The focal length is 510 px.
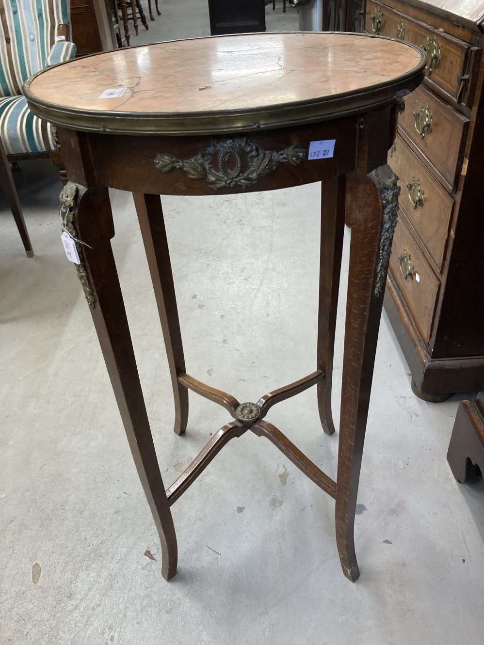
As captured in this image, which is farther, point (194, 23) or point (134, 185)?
point (194, 23)

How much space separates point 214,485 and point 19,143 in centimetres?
199

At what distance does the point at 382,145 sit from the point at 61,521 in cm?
116

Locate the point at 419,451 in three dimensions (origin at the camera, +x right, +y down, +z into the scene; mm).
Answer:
(490, 356, 1410)

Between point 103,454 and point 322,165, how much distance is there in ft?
3.63

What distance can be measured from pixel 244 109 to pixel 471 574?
1.09 metres

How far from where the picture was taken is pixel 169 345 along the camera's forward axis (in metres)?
1.32

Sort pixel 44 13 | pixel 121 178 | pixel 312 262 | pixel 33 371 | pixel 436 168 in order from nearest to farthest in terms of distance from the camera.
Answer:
pixel 121 178 < pixel 436 168 < pixel 33 371 < pixel 312 262 < pixel 44 13

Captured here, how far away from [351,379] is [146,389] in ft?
3.08

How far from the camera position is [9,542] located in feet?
4.14

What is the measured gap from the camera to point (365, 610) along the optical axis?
1080 millimetres

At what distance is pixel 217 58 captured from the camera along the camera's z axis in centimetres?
89

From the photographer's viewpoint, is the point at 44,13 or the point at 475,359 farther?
the point at 44,13

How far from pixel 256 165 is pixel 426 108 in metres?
0.92

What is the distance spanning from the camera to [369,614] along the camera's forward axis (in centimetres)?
107

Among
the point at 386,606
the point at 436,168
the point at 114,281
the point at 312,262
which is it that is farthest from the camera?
the point at 312,262

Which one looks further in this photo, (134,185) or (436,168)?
(436,168)

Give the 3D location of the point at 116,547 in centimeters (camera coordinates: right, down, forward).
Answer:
(-30, 54, 123)

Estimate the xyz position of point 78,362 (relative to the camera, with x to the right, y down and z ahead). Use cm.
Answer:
(-58, 14, 181)

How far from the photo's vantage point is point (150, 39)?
6.20 m

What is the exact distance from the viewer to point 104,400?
165cm

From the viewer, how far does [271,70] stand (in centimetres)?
77

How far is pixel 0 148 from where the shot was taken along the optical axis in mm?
2225
